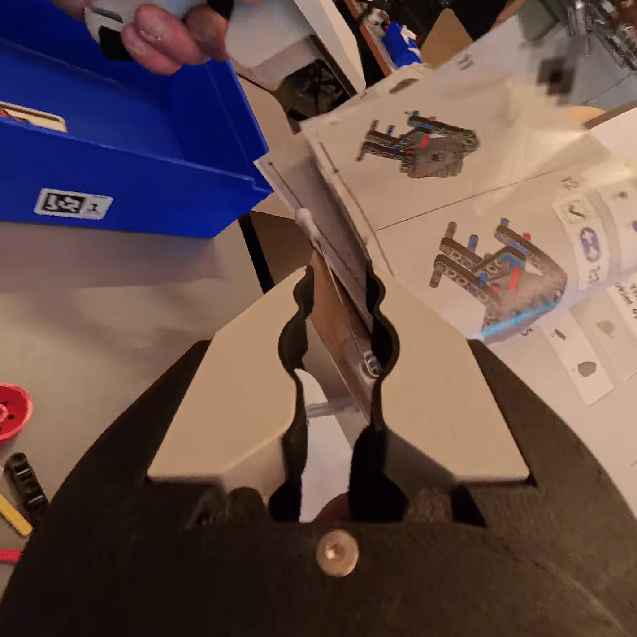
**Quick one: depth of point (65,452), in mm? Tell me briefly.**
Point (65,452) has a depth from the camera of 227 millimetres.

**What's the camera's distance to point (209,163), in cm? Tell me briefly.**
The depth of point (209,163) is 37.1 centimetres.

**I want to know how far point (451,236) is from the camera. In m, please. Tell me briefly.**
The camera is separated from point (451,236) by 0.178 metres.

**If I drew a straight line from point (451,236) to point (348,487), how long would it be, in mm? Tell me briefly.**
The straight-line distance between point (451,236) and point (348,487) is 239 millimetres.

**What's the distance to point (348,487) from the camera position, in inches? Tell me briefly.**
Seen from the camera, point (348,487) lies at a depth of 12.6 inches.

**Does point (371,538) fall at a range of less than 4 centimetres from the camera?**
no

